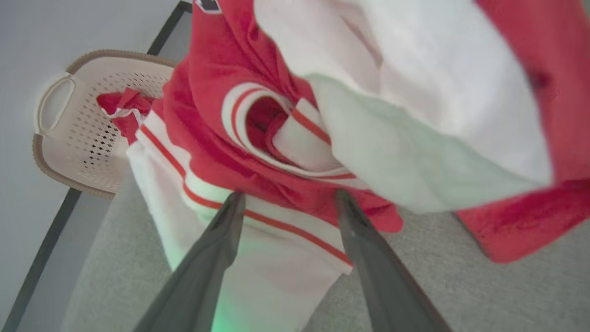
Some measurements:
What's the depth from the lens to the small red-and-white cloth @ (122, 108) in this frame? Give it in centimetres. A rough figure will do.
42 cm

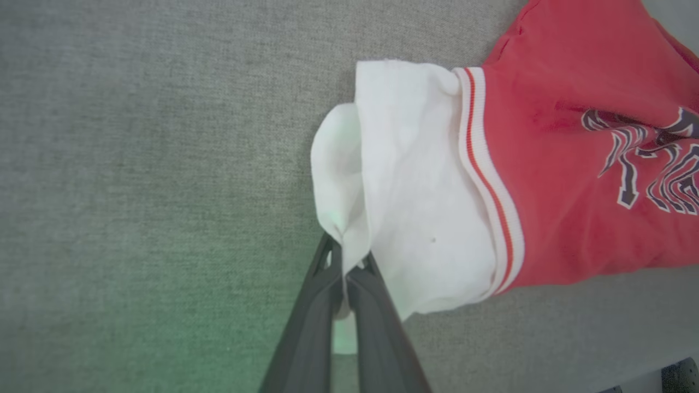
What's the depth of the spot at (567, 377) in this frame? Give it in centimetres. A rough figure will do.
14 cm

